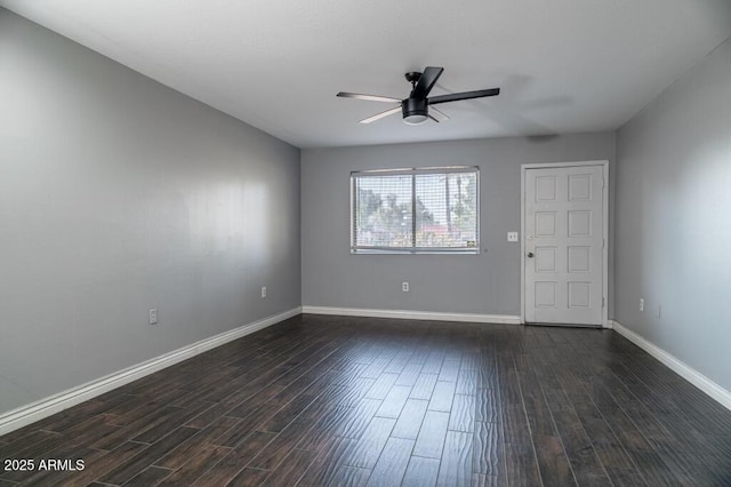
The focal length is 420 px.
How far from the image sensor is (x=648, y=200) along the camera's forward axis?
4.26m

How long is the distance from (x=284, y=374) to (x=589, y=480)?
230cm

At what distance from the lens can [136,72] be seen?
3.43 m

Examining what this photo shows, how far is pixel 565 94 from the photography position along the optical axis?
3.94 m

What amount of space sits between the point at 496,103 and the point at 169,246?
338cm

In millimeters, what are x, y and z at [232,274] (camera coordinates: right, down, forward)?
(-1478, 349, 4703)

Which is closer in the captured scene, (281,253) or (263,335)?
(263,335)

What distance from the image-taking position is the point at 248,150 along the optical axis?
16.4 ft

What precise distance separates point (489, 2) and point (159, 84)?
9.17ft

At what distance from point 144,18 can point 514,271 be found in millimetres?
4799

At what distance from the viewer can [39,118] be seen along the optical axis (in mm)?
2707

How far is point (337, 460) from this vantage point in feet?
7.13

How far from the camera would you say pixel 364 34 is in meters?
2.80

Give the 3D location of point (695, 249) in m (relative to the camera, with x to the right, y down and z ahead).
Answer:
(2.59, 0.05, 3.33)

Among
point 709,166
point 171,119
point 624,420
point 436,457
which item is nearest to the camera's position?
point 436,457

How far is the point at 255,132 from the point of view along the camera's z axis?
5133 millimetres

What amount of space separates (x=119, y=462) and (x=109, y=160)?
214cm

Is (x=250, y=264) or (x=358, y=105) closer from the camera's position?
(x=358, y=105)

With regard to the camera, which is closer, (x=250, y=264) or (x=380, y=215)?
(x=250, y=264)

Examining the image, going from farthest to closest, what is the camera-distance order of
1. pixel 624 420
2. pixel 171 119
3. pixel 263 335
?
pixel 263 335
pixel 171 119
pixel 624 420

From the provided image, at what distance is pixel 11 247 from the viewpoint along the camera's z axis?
2543 millimetres

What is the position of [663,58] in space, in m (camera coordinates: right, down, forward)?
(2.23, -1.38, 3.18)

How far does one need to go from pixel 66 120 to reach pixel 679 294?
16.1 feet
